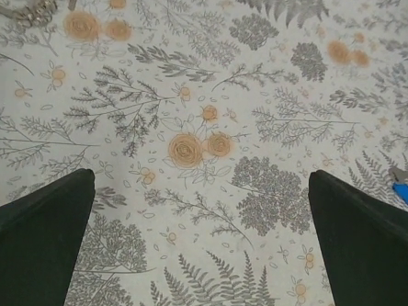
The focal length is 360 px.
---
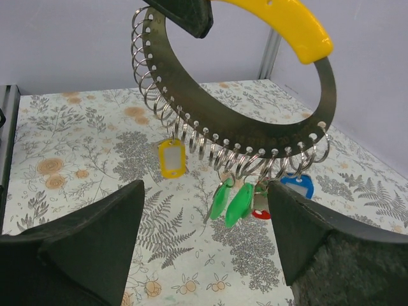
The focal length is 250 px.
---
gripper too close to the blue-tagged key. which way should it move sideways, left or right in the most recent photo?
Left.

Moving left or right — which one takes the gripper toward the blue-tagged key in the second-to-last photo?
Right.

